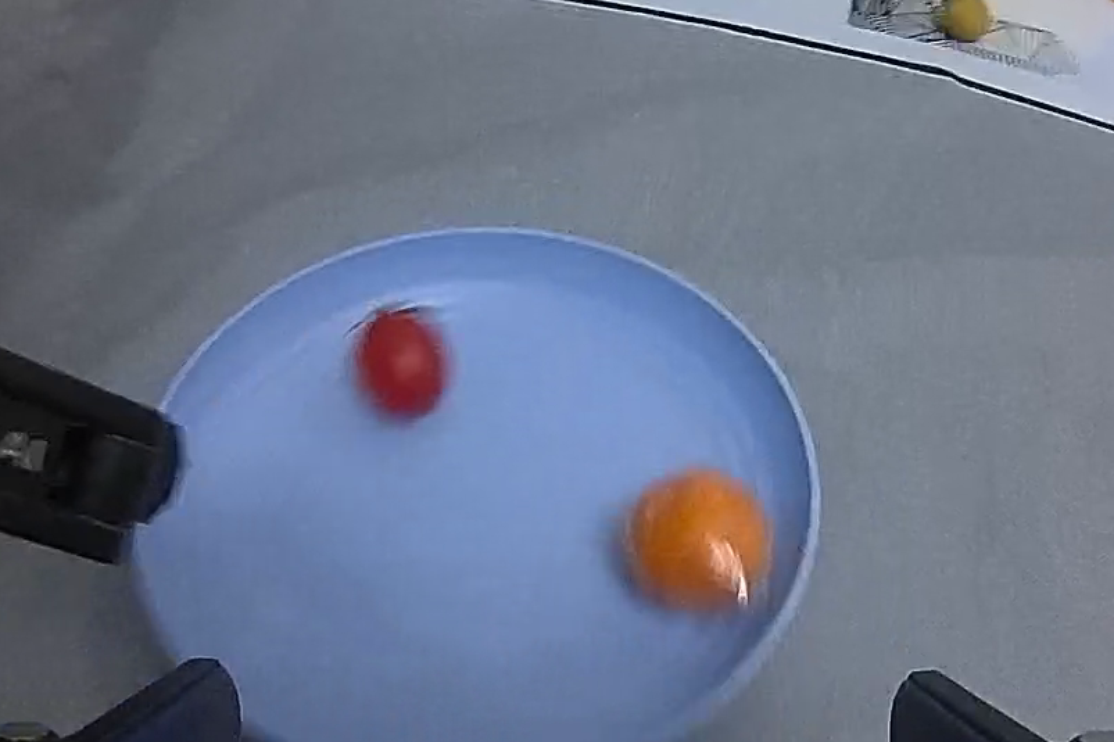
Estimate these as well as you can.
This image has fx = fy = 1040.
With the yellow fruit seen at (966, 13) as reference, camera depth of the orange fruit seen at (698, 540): closer.
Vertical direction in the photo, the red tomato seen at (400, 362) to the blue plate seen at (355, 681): down.
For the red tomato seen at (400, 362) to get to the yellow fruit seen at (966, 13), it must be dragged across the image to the right.
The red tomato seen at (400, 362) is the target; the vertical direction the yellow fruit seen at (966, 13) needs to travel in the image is down.
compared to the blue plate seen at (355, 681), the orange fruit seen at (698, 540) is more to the right in this shot.
